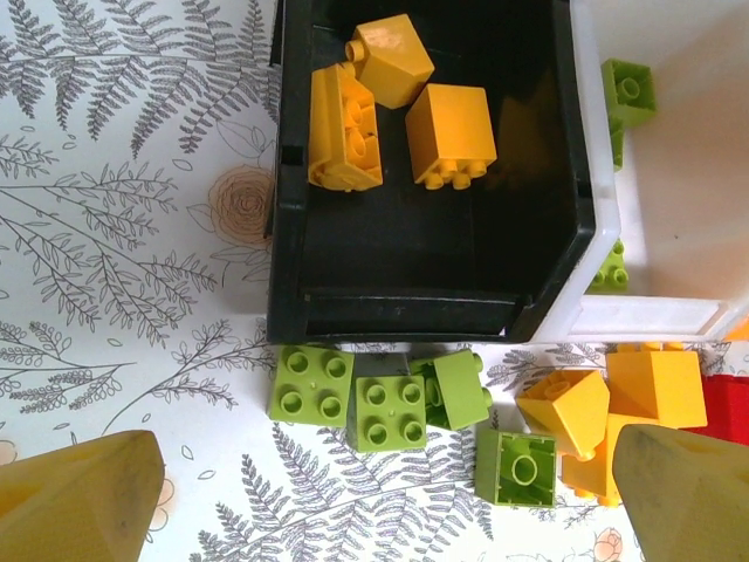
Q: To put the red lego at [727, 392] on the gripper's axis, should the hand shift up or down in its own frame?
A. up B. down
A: B
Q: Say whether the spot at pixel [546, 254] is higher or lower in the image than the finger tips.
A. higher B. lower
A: A
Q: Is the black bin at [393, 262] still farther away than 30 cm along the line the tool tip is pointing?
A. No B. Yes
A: A
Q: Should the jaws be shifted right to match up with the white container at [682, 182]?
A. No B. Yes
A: B
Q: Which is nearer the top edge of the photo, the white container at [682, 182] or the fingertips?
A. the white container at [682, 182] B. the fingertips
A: A
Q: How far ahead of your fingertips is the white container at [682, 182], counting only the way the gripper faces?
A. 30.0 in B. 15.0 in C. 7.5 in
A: C
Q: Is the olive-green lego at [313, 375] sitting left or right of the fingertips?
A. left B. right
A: A
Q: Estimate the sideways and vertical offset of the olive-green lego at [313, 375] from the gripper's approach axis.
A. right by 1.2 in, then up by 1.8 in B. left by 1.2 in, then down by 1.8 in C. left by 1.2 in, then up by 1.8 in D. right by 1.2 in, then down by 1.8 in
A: B
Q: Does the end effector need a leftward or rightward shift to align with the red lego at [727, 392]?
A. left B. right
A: B
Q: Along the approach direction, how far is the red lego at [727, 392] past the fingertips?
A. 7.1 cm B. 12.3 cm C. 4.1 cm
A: B
